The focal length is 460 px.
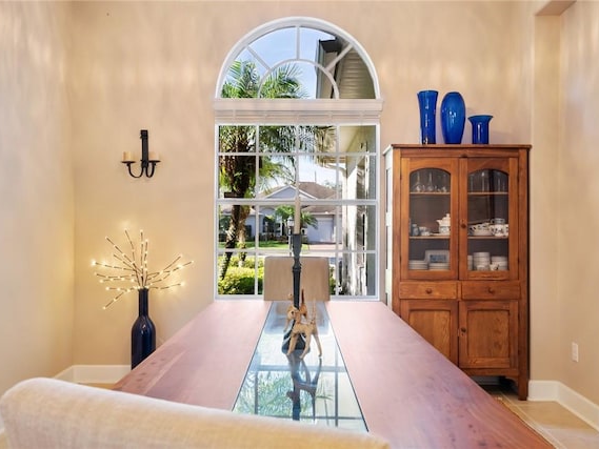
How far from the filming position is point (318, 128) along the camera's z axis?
3602 mm

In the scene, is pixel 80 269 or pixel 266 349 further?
pixel 80 269

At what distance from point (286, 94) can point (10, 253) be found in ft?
7.09

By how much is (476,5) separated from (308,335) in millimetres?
3064

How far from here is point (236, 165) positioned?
3.60 m

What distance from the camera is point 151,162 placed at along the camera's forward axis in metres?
3.45

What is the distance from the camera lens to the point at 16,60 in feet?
9.25

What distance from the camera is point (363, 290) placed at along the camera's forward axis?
3586mm

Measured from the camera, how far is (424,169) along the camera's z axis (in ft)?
10.2

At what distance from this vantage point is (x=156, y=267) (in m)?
3.48

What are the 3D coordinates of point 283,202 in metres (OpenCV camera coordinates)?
(-0.12, -0.17, 3.60)

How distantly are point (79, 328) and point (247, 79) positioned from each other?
89.5 inches

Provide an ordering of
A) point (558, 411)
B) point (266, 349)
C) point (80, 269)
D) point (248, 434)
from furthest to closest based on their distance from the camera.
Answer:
point (80, 269)
point (558, 411)
point (266, 349)
point (248, 434)

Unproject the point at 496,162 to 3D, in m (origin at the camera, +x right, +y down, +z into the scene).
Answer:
(1.32, -0.42, 3.08)

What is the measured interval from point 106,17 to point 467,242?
307 centimetres

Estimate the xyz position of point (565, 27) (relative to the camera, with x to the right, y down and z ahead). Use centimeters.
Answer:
(179, -132, 308)

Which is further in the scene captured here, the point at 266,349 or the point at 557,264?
the point at 557,264

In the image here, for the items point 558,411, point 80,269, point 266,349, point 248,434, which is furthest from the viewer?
point 80,269

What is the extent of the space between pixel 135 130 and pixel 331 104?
4.84 ft

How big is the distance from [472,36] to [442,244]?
1609mm

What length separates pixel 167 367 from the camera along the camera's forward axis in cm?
139

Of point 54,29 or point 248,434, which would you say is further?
point 54,29

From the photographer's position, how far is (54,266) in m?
3.22
